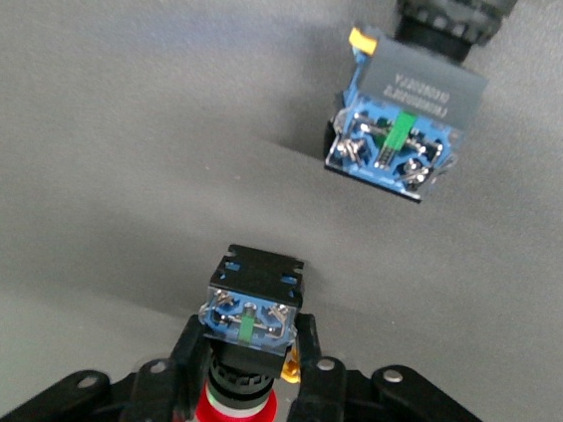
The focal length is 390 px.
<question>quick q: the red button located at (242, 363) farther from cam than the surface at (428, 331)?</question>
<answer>no</answer>
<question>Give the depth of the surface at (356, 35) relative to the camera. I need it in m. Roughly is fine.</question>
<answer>That's 0.10 m.</answer>
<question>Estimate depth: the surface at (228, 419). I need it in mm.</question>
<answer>It's roughly 159 mm from the lens.</answer>
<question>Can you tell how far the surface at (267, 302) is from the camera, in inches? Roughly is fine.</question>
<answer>Approximately 5 in.</answer>
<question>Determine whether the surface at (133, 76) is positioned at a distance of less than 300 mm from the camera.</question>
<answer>yes</answer>
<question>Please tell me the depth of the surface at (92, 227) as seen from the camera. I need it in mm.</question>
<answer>Somewhere near 165 mm.</answer>
